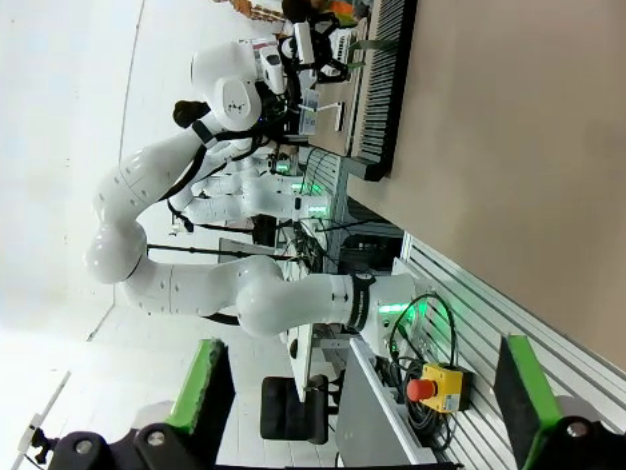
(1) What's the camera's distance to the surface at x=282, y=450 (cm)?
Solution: 332cm
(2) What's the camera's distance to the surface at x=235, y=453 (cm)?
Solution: 320cm
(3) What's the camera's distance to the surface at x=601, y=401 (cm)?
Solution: 46cm
